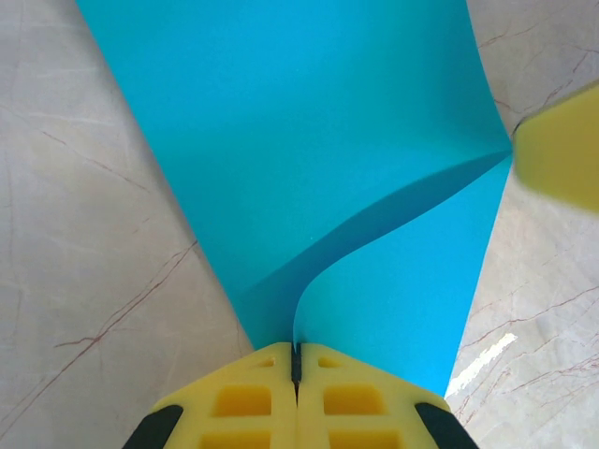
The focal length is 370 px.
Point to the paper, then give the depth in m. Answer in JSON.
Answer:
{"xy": [309, 159], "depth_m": 0.090}

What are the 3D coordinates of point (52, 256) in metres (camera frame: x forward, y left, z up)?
(0.076, 0.050, -0.006)

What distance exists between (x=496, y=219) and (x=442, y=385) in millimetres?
54

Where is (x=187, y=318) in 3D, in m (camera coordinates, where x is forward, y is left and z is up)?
(0.086, 0.025, -0.022)

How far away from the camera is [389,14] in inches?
3.76

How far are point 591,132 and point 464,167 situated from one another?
0.140 ft

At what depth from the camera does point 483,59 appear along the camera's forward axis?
0.353 feet

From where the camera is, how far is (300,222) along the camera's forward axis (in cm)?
9.1

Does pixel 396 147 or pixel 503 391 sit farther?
pixel 503 391

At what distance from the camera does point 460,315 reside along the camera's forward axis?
0.111m

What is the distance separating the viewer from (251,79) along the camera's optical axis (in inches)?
3.32

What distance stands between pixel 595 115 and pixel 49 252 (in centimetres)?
10.6

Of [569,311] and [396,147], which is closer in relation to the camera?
[396,147]

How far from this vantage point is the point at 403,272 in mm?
101

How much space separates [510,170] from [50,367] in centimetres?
13.4

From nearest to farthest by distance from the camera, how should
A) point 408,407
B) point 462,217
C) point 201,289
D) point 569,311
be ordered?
point 408,407
point 201,289
point 462,217
point 569,311

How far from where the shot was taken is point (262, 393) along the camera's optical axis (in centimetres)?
6.8

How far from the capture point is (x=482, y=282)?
114 mm
